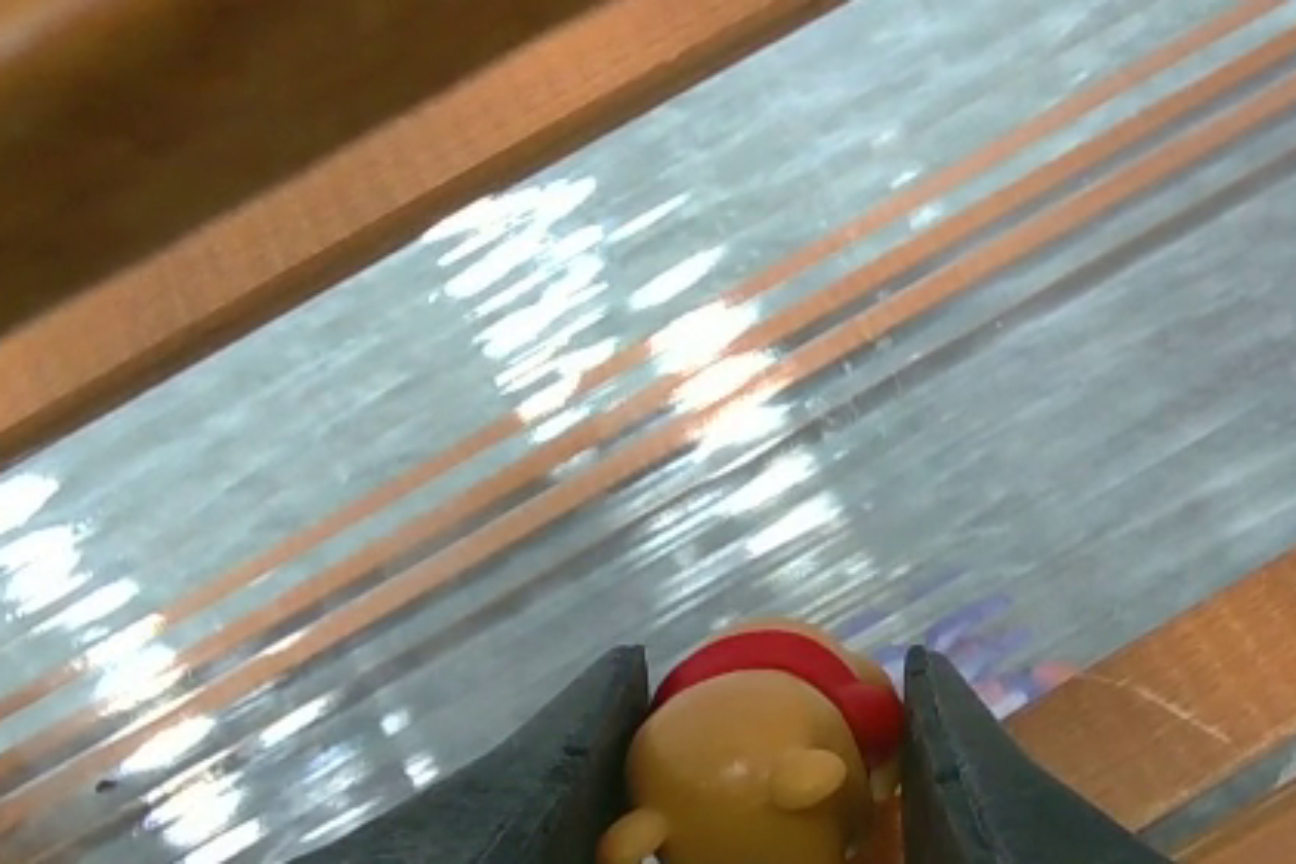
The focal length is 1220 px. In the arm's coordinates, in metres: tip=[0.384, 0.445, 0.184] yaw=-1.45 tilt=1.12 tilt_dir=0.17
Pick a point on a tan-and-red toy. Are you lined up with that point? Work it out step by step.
Tan-and-red toy: pixel (739, 843)
Where the gripper would land if it went straight down: (772, 680)
Offset right in the picture ≈ 0.000 m
Offset up in the picture ≈ -0.019 m
Picture right, in the arm's axes = (cos(yaw), sin(yaw)) = (cos(-1.45), sin(-1.45)) = (0.121, -0.993)
Picture up, in the arm's axes = (-sin(yaw), cos(yaw)) = (0.993, 0.121)
Move = offset right × picture right + offset up × picture up = 0.000 × (0.121, -0.993) + (-0.019) × (0.993, 0.121) = (-0.019, -0.002) m
New position = tip + move = (0.384, 0.445) + (-0.019, -0.002) = (0.365, 0.443) m
Distance to move = √((-0.019)² + (-0.002)²) = 0.019 m
Lined up (within 0.02 m)? 0.019 < 0.02, so yes
